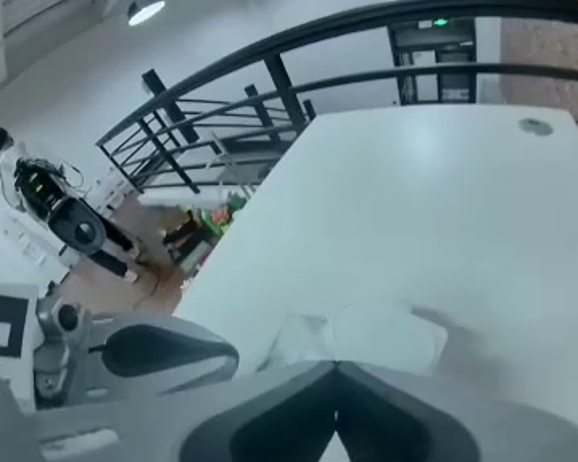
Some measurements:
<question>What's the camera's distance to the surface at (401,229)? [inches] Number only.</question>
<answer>11.3</answer>
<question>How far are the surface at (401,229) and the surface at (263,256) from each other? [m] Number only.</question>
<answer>0.202</answer>
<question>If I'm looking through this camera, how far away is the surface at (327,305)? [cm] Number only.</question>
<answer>26.7</answer>
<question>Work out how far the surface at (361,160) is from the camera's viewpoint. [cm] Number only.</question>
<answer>41.7</answer>
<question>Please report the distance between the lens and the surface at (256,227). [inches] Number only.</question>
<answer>16.4</answer>
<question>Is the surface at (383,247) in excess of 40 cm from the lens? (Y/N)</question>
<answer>N.</answer>
